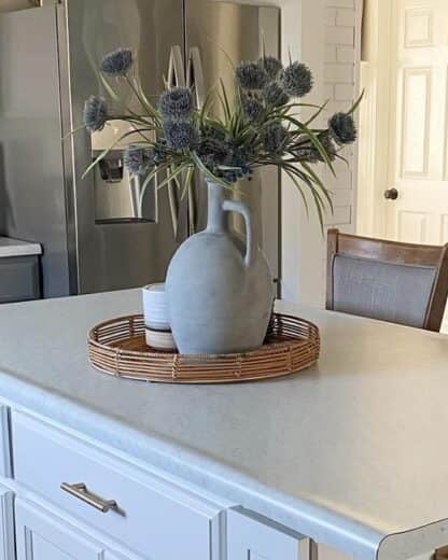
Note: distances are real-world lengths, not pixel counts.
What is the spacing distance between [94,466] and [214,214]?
479 millimetres

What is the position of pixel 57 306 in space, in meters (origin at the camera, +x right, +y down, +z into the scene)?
(-0.41, 0.06, 2.30)

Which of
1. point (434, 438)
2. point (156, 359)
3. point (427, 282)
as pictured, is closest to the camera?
point (434, 438)

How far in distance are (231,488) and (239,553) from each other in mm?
88

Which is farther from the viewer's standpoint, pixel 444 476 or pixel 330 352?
pixel 330 352

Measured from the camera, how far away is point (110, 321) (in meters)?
2.01

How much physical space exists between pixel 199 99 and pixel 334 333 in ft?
5.57

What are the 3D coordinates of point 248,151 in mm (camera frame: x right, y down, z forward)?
(41, -218, 1534)

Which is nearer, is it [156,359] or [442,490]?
[442,490]

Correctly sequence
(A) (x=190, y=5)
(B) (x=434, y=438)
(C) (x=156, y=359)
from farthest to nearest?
(A) (x=190, y=5) → (C) (x=156, y=359) → (B) (x=434, y=438)

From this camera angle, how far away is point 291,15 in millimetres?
3679

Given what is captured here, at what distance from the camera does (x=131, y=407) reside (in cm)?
147

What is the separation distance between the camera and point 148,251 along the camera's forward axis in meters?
3.48

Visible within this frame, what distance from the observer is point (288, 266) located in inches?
152

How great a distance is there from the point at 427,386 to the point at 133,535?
1.83 feet

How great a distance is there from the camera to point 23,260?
3494mm

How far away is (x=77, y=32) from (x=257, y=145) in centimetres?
188

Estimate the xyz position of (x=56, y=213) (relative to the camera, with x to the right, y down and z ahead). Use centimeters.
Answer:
(-62, -25, 341)

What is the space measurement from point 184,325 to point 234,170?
297 mm

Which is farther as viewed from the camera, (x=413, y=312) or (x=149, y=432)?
(x=413, y=312)

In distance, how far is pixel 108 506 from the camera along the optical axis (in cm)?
145

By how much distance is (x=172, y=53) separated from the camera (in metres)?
3.42

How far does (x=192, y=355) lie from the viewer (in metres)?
1.65
